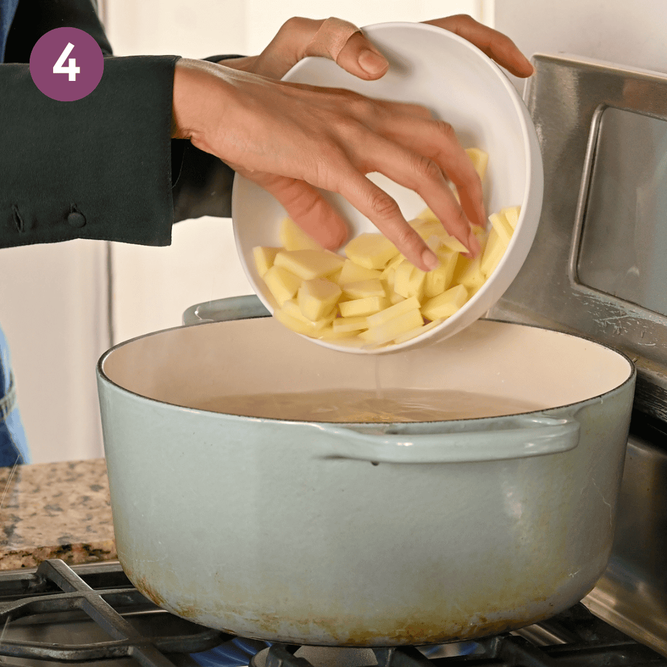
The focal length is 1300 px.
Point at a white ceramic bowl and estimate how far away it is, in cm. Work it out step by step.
Position in the image: (474, 124)
Opposite edges: (252, 286), (509, 84)
Size in the image = sqrt((509 - 252)**2 + (286 - 84)**2) = 327 px
Actual size ~ 19.0 cm
Distance from the camera = focal length * actual size / size in the image = 1300 * 19.0 / 327 = 75.5 cm
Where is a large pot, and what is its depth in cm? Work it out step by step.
Position in the image: (362, 486)
Opposite edges: (110, 482), (618, 486)
Size in the image = sqrt((618 - 110)**2 + (486 - 482)**2) = 508 px
Actual size ~ 23.3 cm
Distance from the camera = focal length * actual size / size in the image = 1300 * 23.3 / 508 = 59.6 cm
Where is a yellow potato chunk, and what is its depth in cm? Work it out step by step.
Position in the image: (309, 263)
Opposite edges: (273, 260), (342, 264)
Size in the image = sqrt((342 - 273)**2 + (264 - 260)**2) = 69 px
Actual size ~ 4.1 cm
Distance from the camera = focal length * actual size / size in the image = 1300 * 4.1 / 69 = 77.2 cm
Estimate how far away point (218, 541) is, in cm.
60.0
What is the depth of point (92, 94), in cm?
68.8
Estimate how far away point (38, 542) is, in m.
0.77
